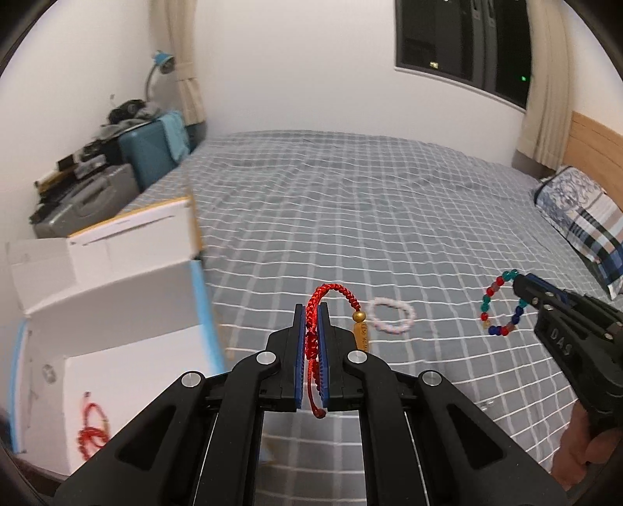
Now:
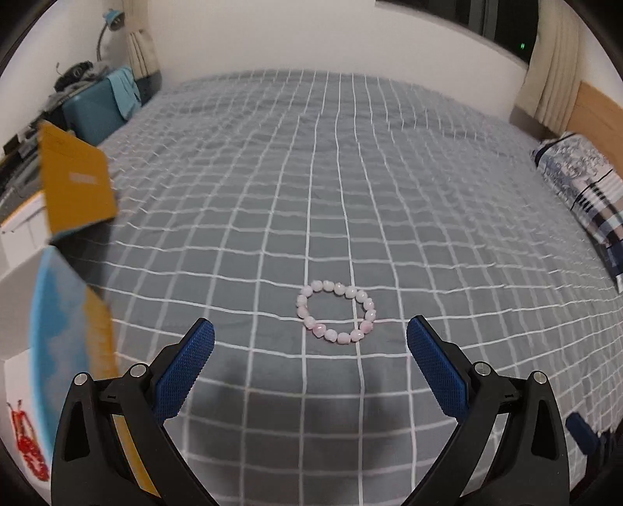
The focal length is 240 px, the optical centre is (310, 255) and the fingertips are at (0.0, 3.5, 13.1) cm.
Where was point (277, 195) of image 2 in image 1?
[338, 243]
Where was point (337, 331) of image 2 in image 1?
[392, 326]
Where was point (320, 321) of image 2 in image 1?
[382, 321]
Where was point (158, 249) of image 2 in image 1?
[256, 277]
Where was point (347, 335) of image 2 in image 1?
[399, 328]
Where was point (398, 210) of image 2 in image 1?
[422, 253]
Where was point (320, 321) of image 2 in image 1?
[381, 321]
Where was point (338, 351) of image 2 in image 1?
[394, 338]
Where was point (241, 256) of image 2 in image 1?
[324, 283]
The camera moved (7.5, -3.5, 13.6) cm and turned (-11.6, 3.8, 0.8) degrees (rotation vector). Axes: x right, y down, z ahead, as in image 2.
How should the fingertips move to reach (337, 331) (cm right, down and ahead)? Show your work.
Same point in image 1: (392, 326)
Lens distortion: too large to triangulate
Depth ≈ 21.2 cm
Right of the camera ≈ 2.5 cm
Down from the camera ≈ 7.0 cm
From the fingertips = (right, down, depth) − fingertips = (2.5, 7.0, 21.2) − (0.0, 3.5, 13.1) = (2.5, 3.5, 8.1) cm
Between the fingers? no
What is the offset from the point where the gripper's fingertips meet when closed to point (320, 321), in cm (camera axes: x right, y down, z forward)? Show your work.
Same point in image 1: (382, 321)
Lens distortion: too large to triangulate
Depth ≈ 21.9 cm
Right of the camera = (x − centre x) × depth ÷ focal length = (320 − 310) × 21.9 ÷ 240 = 0.9 cm
Down from the camera = (y − centre y) × depth ÷ focal length = (321 − 255) × 21.9 ÷ 240 = 6.0 cm
From the fingertips = (right, down, depth) − fingertips = (0.9, 6.0, 21.9) − (0.0, 3.5, 13.1) = (0.9, 2.5, 8.8) cm
Between the fingers? no
